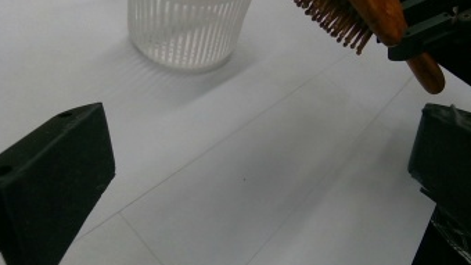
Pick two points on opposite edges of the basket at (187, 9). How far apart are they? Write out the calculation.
Actual size ~ 11.2 cm
Opposite edges: (129, 22), (241, 22)
Size in the image = 241 - 129 = 112 px
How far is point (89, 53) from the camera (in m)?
0.298
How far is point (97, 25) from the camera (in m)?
0.324
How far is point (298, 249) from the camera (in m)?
0.249
